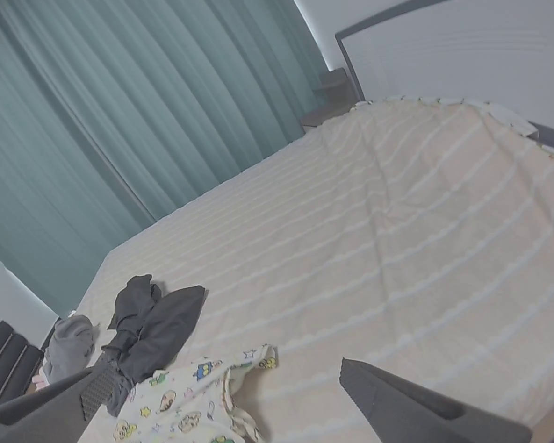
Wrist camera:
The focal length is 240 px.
Operator: Taking 70 cm as the threshold, is the spot at column 423, row 291 beyond it from the camera? Write 1 for yes and 0 for no.
Robot: 0
Operator: What's the range from the camera to the spot at column 226, row 434?
Robot: About 27.4 cm.
Operator: What's the range from the camera to the spot at column 18, row 150?
Robot: About 114.0 cm.
Operator: The spot at column 127, row 360 is how far from the spot at column 41, row 341?
Robot: About 229.1 cm.
Operator: Would you say the spot at column 308, row 340 or the spot at column 212, row 432 is farther from the camera?
Robot: The spot at column 308, row 340.
